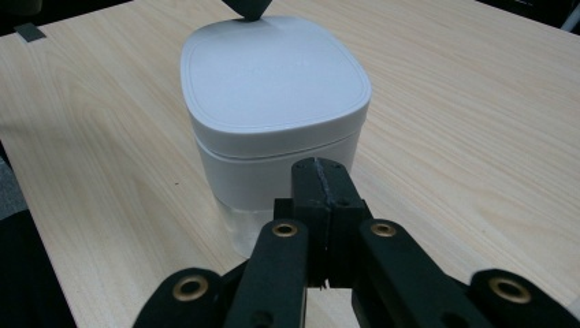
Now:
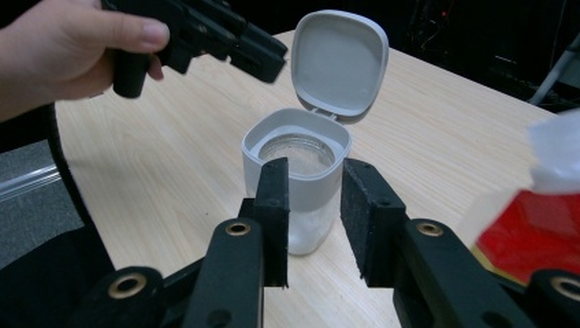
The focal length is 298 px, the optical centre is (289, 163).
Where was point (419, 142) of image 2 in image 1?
[445, 85]
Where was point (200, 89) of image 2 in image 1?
[170, 28]
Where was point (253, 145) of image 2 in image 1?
hidden
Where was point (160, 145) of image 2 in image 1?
[118, 98]
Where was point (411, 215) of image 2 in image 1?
[441, 176]
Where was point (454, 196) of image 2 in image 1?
[495, 150]
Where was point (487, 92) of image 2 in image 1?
[525, 22]
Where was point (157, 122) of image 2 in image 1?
[115, 69]
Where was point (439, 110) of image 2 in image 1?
[467, 45]
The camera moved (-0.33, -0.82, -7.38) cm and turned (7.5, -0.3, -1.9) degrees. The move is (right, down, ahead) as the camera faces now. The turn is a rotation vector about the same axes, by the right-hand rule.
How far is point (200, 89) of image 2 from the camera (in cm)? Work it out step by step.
Match in image 1: (170, 28)
Lens distortion: small
Corrected for the turn = (170, 28) rotated by (-7.5, 0.3, 1.9) degrees = (181, 69)
Disparity in y = 69 - 89 = -20 px
Pixels from centre = 69 - 163 = -94 px
Depth = (focal length · move down - pixels from centre · move ahead) / disparity = (298 · (-0.82) - (-94) · (-7.38)) / (-20) = (-244.36 - 693.72) / (-20) = -938.08 / (-20) = 46.9 cm
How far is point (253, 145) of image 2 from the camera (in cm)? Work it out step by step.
Match in image 1: hidden, so can't triangulate
Depth ≈ 24.0 cm
